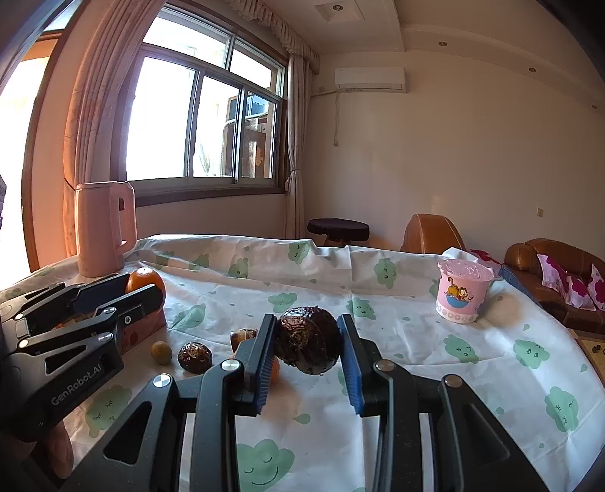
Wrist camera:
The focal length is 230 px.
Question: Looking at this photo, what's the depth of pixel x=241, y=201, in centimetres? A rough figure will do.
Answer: 191 centimetres.

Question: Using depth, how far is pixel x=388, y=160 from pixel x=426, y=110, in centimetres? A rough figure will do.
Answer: 75 centimetres.

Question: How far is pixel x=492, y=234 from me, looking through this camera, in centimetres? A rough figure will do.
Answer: 185 centimetres.

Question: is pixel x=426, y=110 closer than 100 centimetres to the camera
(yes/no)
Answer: No.

